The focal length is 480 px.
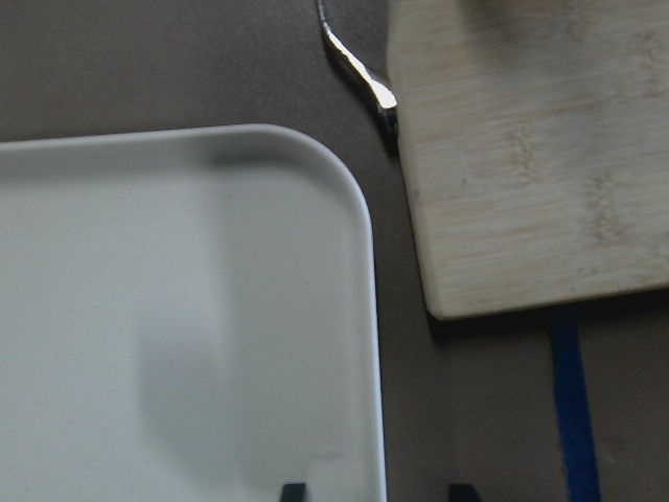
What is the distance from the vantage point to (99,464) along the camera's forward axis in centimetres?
15.7

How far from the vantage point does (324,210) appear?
154 millimetres

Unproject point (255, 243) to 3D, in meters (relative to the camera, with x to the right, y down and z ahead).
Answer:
(-0.026, -0.002, 0.155)

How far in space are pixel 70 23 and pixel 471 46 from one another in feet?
0.433

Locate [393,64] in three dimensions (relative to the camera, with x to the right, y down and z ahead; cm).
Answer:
(1.7, -5.4, 14.1)

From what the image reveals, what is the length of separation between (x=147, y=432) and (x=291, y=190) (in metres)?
0.091

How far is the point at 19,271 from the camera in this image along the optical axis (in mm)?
161

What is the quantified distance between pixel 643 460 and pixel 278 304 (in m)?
0.123

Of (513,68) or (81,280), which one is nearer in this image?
(513,68)

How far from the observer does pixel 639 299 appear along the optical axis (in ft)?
0.487

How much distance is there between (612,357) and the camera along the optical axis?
0.488 feet

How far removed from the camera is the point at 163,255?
0.516 ft

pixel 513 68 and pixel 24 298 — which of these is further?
pixel 24 298

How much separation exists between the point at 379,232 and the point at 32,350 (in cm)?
12.1

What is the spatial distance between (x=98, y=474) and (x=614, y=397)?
16.5cm

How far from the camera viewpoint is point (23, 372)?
159mm

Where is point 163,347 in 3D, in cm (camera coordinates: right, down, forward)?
(-5.6, 3.2, 15.6)

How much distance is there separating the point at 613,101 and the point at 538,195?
33mm

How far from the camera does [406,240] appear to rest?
15.4 centimetres

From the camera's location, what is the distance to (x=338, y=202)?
0.502 feet

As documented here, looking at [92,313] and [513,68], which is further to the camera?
[92,313]
